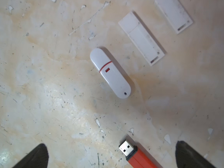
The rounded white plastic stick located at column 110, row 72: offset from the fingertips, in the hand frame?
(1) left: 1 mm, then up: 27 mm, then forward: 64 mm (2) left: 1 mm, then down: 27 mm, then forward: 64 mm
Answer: 1
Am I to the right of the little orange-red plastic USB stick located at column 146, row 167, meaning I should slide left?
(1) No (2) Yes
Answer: 1
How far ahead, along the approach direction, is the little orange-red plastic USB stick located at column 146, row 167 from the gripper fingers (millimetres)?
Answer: 20 mm.
